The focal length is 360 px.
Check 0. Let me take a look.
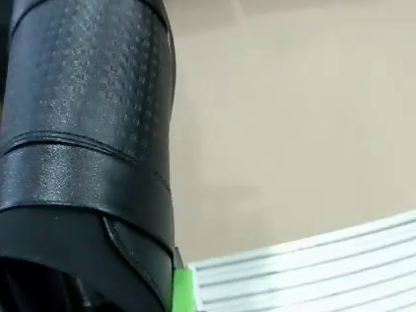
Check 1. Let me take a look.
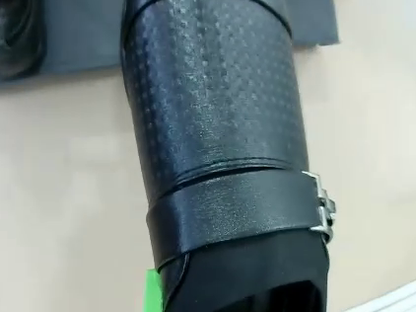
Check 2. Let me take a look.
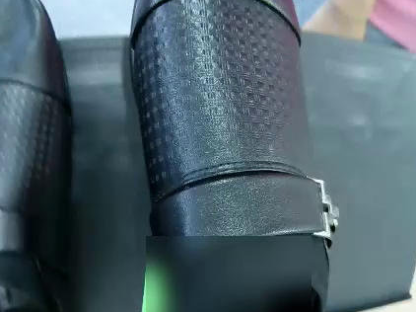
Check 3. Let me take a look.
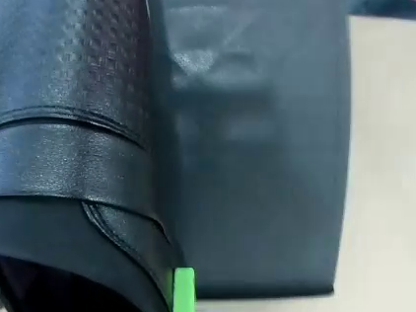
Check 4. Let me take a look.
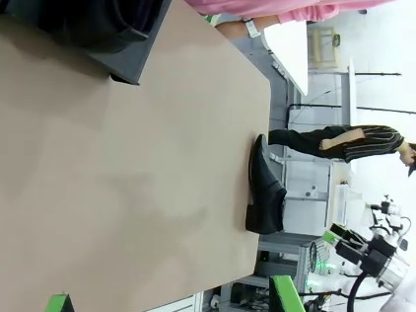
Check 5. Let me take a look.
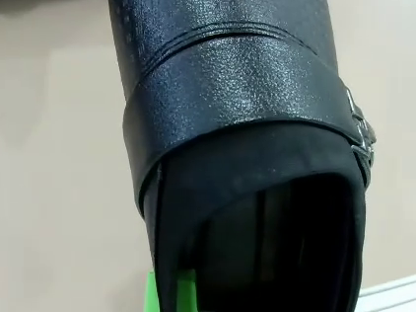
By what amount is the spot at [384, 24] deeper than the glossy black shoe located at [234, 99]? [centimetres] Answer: 35.2
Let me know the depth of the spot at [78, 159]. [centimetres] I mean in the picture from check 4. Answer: 45.4
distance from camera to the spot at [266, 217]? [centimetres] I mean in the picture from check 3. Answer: 24.6
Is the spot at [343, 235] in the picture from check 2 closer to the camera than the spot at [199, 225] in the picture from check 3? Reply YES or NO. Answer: NO
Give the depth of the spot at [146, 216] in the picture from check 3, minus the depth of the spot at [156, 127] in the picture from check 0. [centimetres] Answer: -2.4
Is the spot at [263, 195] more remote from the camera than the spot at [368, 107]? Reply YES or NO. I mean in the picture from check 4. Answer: NO
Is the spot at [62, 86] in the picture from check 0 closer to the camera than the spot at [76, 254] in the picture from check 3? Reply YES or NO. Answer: NO
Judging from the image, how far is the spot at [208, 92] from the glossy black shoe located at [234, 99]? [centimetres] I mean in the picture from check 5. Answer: 0.6
